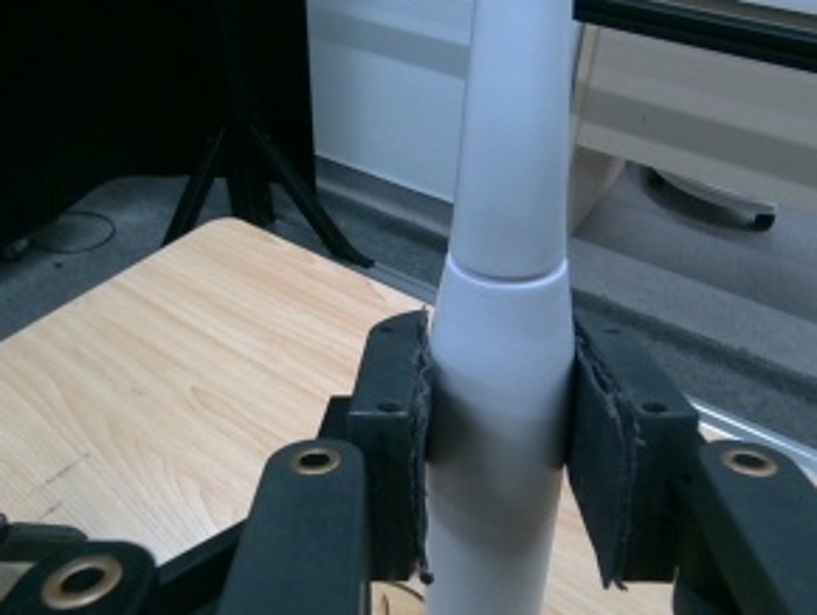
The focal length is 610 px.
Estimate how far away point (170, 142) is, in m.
1.612
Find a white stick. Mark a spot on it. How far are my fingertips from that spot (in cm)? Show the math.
Where the fingertips would meet: at (489, 359), depth ~ 11.2 cm
White stick: at (502, 339), depth ~ 8.5 cm
Ahead = object depth - fingertip depth = 8.5 - 11.2 = -2.7 cm
Right of the fingertips ~ 0.0 cm
Down from the fingertips ~ -0.4 cm
Straight-line distance = sqrt(ahead**2 + right**2 + down**2) = sqrt((-2.7)**2 + 0.0**2 + (-0.4)**2) = 2.7 cm
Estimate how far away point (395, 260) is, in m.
1.577
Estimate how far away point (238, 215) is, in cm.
157.7
